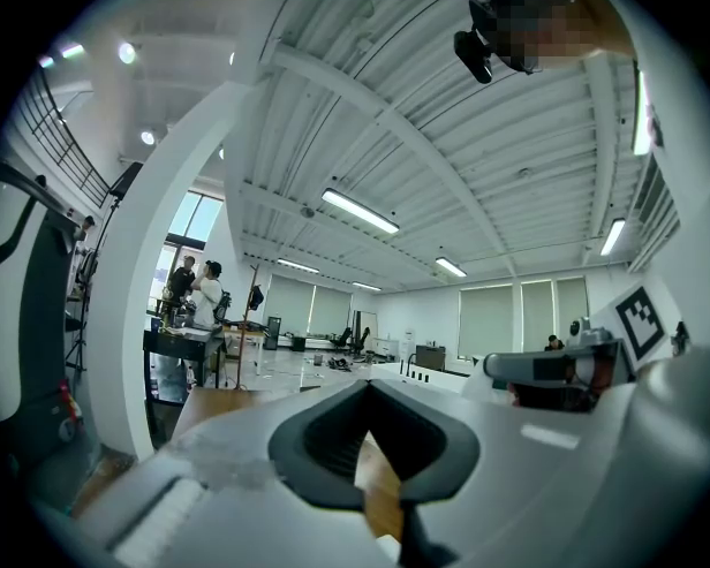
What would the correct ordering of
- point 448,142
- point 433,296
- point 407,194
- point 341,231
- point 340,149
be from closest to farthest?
point 448,142 < point 340,149 < point 407,194 < point 341,231 < point 433,296

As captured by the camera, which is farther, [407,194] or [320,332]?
[320,332]

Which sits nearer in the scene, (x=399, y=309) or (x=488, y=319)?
(x=488, y=319)

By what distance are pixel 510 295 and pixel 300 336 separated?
19.347 feet

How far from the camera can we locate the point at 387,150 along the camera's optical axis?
1.550m

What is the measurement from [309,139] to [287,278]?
410.5 cm

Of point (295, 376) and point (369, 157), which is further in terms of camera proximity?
point (295, 376)

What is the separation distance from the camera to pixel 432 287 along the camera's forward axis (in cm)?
491.1

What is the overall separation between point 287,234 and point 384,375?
10.950 feet

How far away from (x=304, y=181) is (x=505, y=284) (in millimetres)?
4867

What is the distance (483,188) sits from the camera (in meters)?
1.683

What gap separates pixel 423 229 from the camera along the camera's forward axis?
2784mm

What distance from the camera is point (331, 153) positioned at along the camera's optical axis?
5.565 ft

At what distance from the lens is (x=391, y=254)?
11.414 ft

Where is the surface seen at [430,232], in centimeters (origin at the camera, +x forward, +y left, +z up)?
(281.4, -130.3, 91.2)

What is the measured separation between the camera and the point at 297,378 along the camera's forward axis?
2842 mm

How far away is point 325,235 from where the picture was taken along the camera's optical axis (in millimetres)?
3502

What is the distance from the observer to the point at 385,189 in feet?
6.871

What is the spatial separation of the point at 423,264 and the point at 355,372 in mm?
3045

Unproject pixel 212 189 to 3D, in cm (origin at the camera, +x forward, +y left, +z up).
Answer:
(466.2, 488.1, 327.3)

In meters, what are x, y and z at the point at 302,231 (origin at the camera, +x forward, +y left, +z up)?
(3.432, 1.074, 1.089)

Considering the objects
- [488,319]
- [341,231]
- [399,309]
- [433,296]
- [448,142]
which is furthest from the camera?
[399,309]

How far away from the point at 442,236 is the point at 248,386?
3.982m
